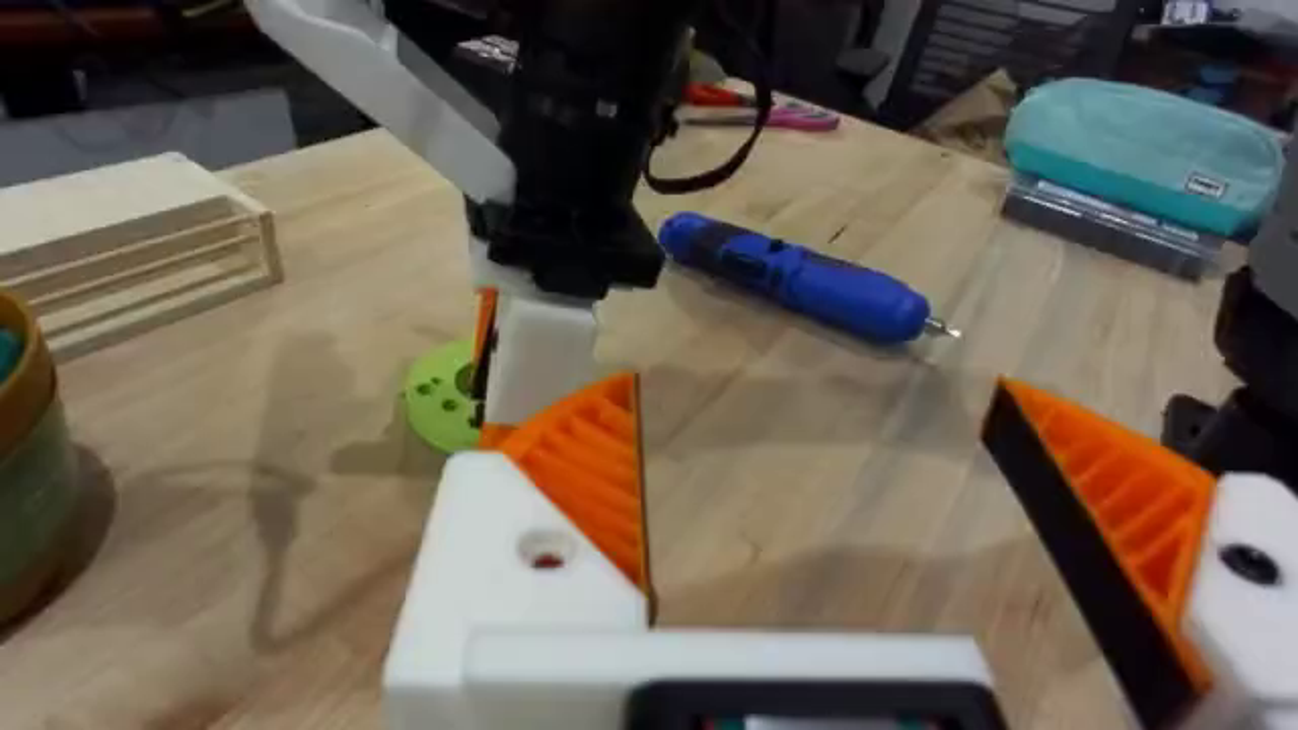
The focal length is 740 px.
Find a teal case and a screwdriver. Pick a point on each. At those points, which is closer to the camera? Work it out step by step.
Teal case: at (1146, 140), depth ≈ 71.9 cm
Screwdriver: at (800, 274), depth ≈ 52.3 cm
Depths: 52.3 < 71.9
Answer: screwdriver
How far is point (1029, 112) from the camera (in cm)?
75.4
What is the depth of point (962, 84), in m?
1.608
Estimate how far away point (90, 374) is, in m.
0.397
